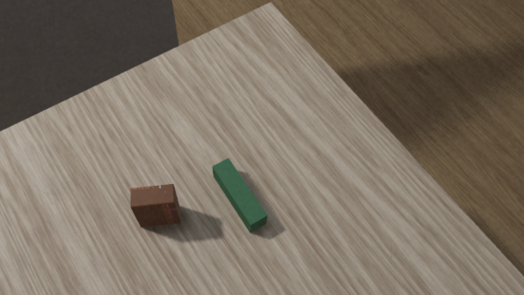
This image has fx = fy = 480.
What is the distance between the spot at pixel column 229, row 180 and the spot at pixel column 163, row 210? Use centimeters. 7.0
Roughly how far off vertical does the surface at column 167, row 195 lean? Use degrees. 90
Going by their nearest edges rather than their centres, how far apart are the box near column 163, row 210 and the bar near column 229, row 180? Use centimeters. 4.5
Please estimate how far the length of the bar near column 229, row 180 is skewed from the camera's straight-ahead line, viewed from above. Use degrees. 37
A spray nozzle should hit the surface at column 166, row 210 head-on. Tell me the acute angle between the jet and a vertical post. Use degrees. 90
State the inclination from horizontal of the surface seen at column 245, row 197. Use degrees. 0
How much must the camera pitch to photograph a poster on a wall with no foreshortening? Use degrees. 60
